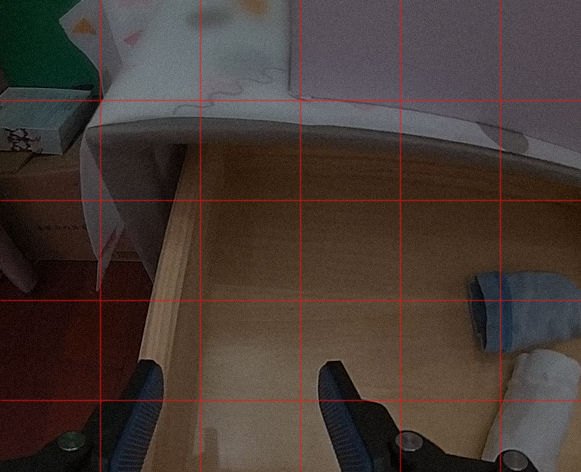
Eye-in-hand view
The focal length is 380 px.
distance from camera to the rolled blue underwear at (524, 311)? 22.5 centimetres
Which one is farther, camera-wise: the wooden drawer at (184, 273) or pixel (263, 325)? Pixel (263, 325)
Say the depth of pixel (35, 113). 46.6 centimetres
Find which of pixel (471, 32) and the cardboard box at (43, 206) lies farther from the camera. The cardboard box at (43, 206)
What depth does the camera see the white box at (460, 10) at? 12.2 centimetres
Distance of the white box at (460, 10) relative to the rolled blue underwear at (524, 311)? 19.8 centimetres
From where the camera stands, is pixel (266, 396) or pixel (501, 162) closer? Pixel (501, 162)
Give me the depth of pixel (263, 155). 31.5 centimetres
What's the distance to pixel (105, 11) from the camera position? 33.1 centimetres
